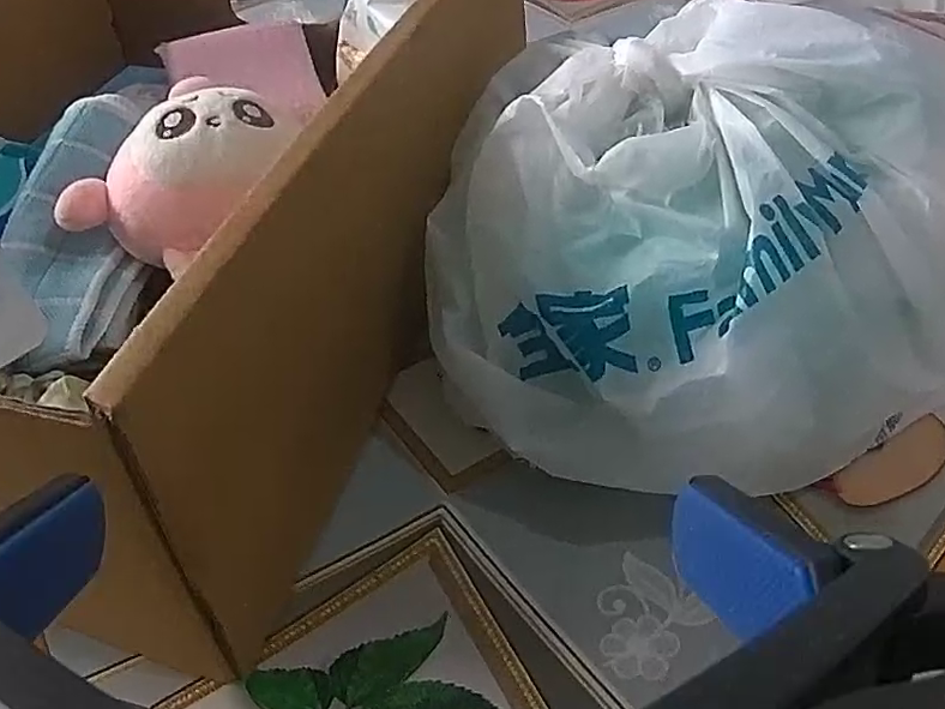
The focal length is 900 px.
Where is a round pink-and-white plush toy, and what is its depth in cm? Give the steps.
Position in the image: (203, 146)
Edges: (116, 237), (241, 89)
Apparent span = √((241 - 116)² + (237 - 89)²) = 194 px
Actual span ≈ 8.2 cm
Distance = focal length · actual span / apparent span = 900 · 8.2 / 194 = 38.0 cm
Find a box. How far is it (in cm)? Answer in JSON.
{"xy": [223, 428], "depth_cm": 21.7}
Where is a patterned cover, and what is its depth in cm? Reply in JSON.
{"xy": [503, 590], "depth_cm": 26.3}
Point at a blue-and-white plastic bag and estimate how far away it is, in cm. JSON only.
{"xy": [729, 250], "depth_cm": 24.8}
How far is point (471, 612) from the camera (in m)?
0.257
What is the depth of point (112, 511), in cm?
19.4
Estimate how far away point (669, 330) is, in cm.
25.1
